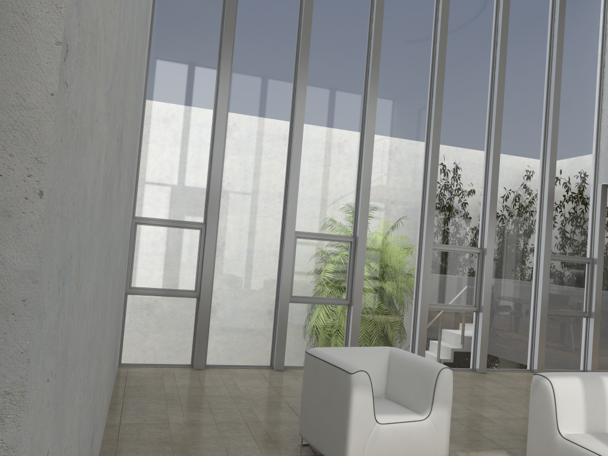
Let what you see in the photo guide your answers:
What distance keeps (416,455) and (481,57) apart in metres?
5.52

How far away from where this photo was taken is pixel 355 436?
3.19 meters

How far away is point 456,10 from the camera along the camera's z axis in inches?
275

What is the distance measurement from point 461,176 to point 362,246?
1.74 m

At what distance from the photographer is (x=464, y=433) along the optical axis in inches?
172

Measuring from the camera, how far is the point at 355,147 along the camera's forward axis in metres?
6.53

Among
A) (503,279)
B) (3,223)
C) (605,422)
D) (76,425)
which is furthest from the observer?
(503,279)

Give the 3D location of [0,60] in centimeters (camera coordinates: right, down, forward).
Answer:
(-49, -27, 86)

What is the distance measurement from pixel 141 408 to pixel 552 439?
310 cm

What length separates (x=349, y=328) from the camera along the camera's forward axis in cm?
641

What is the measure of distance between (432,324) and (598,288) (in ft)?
8.58

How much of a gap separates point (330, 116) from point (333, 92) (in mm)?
300

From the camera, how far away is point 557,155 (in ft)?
24.3

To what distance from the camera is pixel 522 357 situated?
7.19m

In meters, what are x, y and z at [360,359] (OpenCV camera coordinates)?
(0.41, 0.96, 3.85)

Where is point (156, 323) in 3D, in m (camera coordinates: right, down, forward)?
(-1.63, 1.06, 5.82)

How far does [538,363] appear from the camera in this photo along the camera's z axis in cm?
712

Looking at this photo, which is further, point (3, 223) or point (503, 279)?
point (503, 279)

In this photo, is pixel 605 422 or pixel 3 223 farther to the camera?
pixel 605 422

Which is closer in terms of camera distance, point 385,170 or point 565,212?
point 385,170

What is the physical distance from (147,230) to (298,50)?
2.77m

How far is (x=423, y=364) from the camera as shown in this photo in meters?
3.66

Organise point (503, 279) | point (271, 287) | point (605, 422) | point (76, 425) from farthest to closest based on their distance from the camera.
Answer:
point (503, 279) > point (271, 287) > point (605, 422) > point (76, 425)
